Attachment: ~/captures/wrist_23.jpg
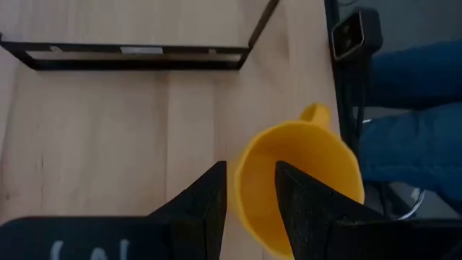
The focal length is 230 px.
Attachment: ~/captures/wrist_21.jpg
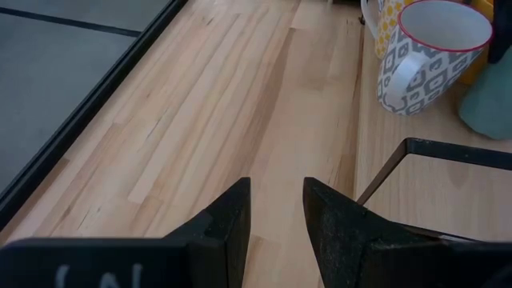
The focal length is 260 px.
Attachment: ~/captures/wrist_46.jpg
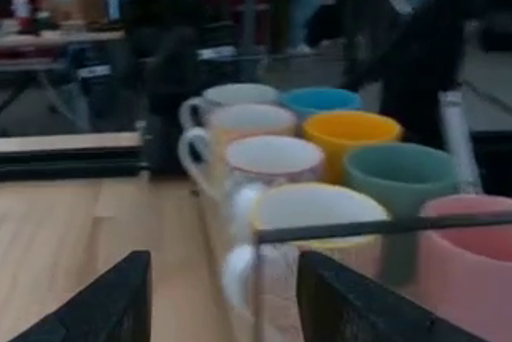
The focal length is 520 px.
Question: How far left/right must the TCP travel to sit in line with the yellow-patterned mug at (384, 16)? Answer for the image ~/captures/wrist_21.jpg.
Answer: Right by 155mm.

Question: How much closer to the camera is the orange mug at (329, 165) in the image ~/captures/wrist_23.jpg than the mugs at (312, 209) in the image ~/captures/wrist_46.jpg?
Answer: 184mm.

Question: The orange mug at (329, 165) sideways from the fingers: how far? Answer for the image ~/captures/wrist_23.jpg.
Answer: Right by 62mm.

